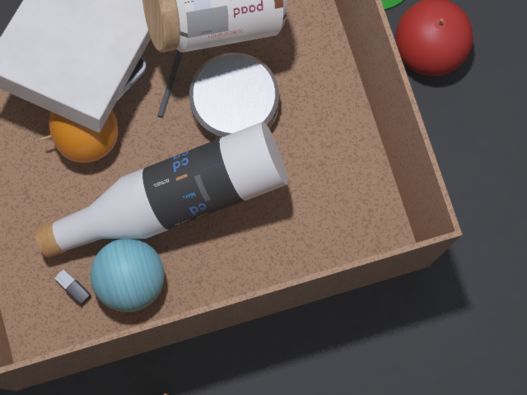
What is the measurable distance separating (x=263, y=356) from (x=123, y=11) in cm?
34.2

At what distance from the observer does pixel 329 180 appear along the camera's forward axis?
3.257ft

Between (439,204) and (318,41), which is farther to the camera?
(318,41)

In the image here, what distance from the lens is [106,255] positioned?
917mm

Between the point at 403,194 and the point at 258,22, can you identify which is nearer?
the point at 258,22

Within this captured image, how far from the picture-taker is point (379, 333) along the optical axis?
965 mm

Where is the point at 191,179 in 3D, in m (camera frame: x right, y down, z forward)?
(-0.062, -0.015, 0.898)

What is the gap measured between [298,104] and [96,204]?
22.2cm

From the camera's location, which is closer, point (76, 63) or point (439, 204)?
point (439, 204)

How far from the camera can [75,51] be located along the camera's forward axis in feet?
3.014

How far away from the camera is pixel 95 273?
919 millimetres

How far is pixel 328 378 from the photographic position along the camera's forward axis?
3.136 ft

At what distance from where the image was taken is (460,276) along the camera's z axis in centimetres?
97.6

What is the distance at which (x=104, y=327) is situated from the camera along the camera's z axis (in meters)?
0.963

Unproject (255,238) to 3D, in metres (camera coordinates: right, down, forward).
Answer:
(-0.007, 0.039, 0.981)

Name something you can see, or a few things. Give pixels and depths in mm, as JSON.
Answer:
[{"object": "ball", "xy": [127, 275], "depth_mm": 907}, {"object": "bottle", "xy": [174, 192], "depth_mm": 901}]

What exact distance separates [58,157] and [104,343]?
25.7cm
